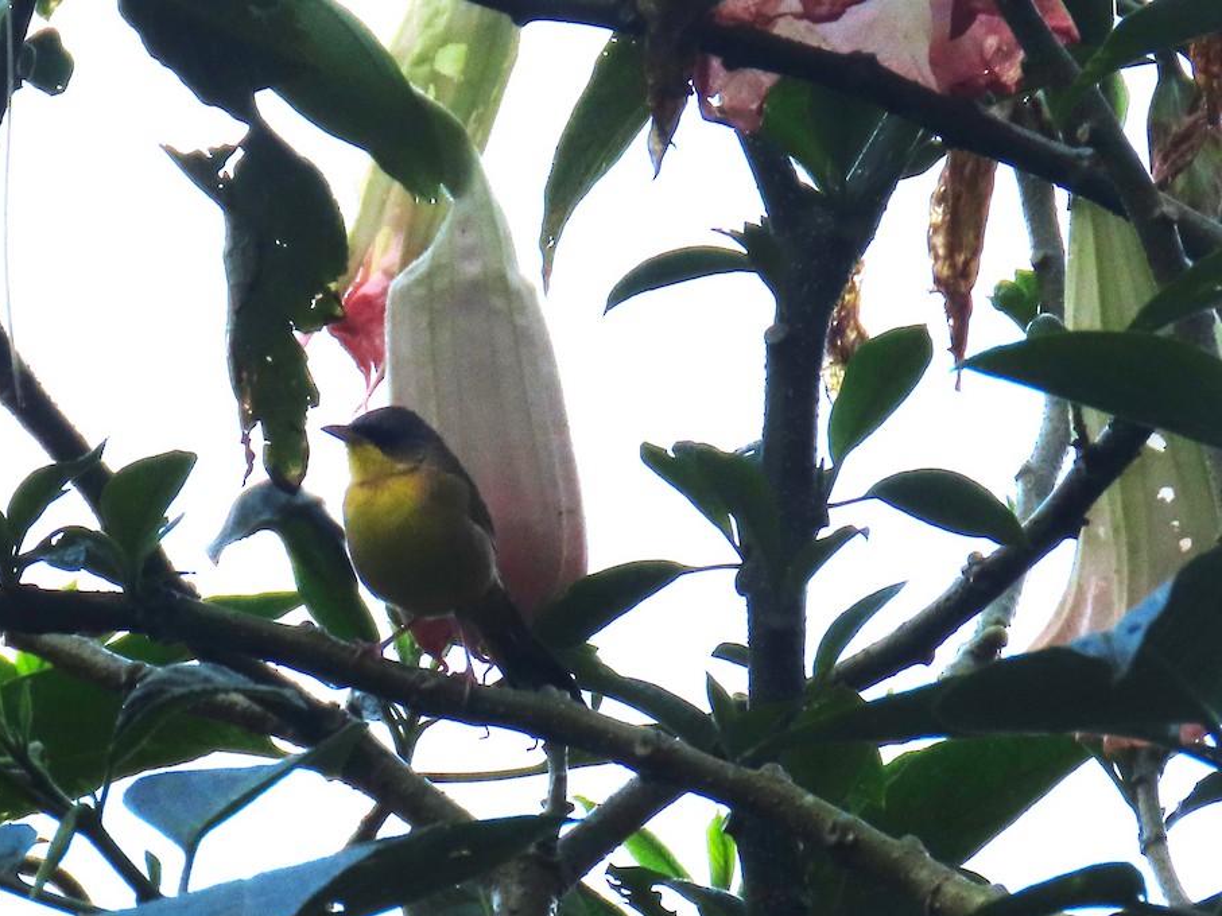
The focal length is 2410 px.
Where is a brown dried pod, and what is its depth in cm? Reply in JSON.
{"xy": [958, 236], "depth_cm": 102.9}
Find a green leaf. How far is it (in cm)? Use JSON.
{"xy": [319, 889], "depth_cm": 74.0}
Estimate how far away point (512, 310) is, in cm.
106.2
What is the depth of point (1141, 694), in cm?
73.1
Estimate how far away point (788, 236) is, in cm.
95.2
